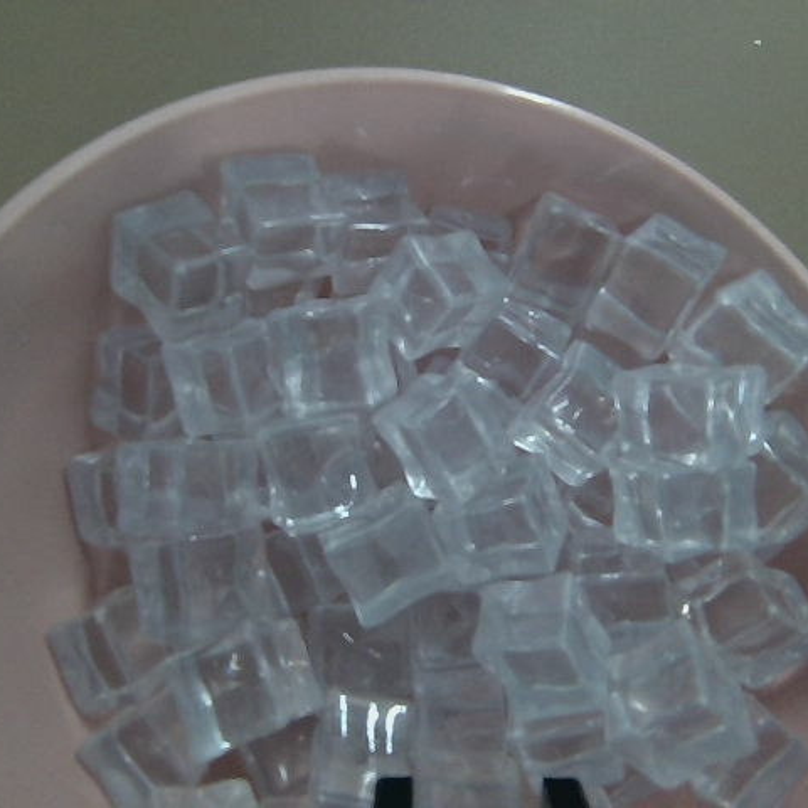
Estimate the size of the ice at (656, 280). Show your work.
Real size ≈ 3.0 cm
Endpoints: (623, 341), (686, 228)
Size in the image = √((686 − 623)² + (341 − 228)²) = 129 px
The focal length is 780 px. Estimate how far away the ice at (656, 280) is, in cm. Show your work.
Depth = focal length × real size / size in the image = 780 × 3.0 / 129 = 18.1 cm
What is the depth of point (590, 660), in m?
0.164
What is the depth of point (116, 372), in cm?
17.6
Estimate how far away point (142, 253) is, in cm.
16.2
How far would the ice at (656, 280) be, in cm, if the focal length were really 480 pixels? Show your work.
Depth = focal length × real size / size in the image = 480 × 3.0 / 129 = 11.2 cm
